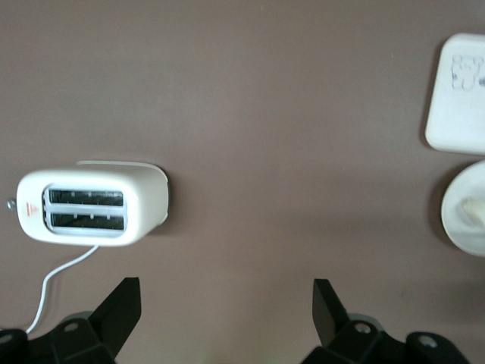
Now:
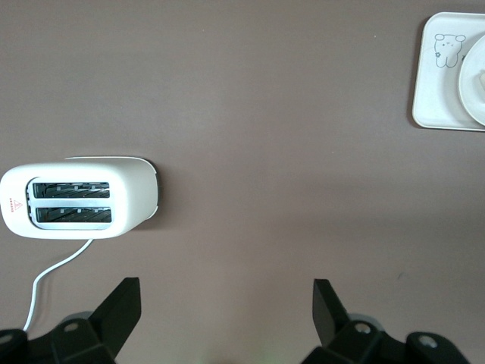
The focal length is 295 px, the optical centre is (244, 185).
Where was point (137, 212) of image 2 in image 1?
[148, 221]
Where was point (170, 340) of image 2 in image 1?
[173, 344]
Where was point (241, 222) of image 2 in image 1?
[249, 233]
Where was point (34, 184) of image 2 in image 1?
[50, 190]
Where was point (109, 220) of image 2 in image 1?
[121, 227]
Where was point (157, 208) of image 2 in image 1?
[167, 215]
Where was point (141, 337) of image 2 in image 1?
[145, 339]
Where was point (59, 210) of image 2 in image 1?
[72, 215]
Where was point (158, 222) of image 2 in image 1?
[168, 228]
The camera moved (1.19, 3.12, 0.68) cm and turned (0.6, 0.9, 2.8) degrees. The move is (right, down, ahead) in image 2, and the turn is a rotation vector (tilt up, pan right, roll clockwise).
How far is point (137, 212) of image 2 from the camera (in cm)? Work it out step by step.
In image 1: (148, 221)
Lens distortion: small
With the camera's turn undone = (148, 221) rotated by (-0.6, -0.9, -2.8) degrees = (145, 229)
Disparity in y = 229 - 212 = 17 px
Pixels from centre = 229 - 185 = 44 px
Depth = (focal length · move down - pixels from centre · move ahead) / disparity = (295 · 3.12 - 44 · 0.68) / 17 = (920.4 - 29.92) / 17 = 890.48 / 17 = 52.4 cm
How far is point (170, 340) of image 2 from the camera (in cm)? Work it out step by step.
In image 1: (173, 344)
Lens distortion: small
With the camera's turn undone = (173, 344) rotated by (-0.6, -0.9, -2.8) degrees = (176, 352)
Disparity in y = 352 - 340 = 12 px
Pixels from centre = 352 - 185 = 167 px
Depth = (focal length · move down - pixels from centre · move ahead) / disparity = (295 · 3.12 - 167 · 0.68) / 12 = (920.4 - 113.56) / 12 = 806.84 / 12 = 67.2 cm
